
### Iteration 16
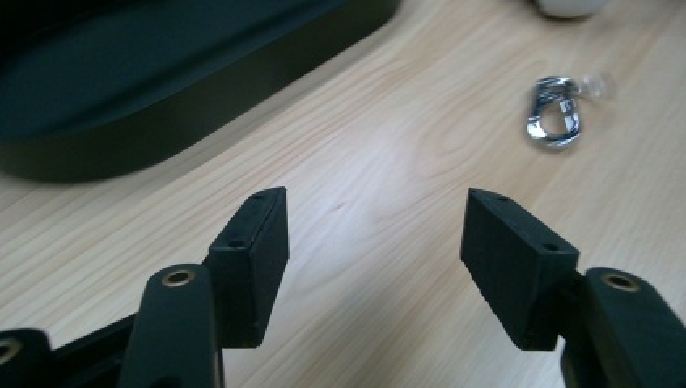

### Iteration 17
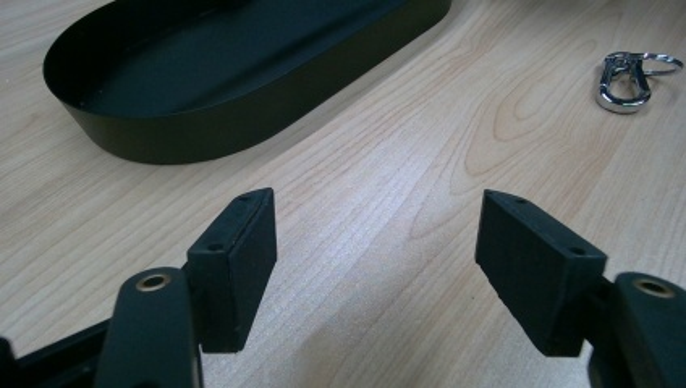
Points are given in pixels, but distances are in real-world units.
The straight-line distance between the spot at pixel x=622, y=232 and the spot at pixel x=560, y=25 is 17.3 cm.
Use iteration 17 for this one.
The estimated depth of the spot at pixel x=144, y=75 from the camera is 22.6 cm.
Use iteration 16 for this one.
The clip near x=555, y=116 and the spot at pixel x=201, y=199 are 18.3 cm apart.
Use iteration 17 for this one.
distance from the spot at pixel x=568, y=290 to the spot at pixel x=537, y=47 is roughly 21.6 cm
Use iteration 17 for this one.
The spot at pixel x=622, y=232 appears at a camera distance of 14.2 cm.
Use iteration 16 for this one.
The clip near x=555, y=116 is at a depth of 18.5 cm.
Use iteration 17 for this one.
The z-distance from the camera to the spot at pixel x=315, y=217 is 15.4 cm.
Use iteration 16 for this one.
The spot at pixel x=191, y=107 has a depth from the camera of 16.2 cm.
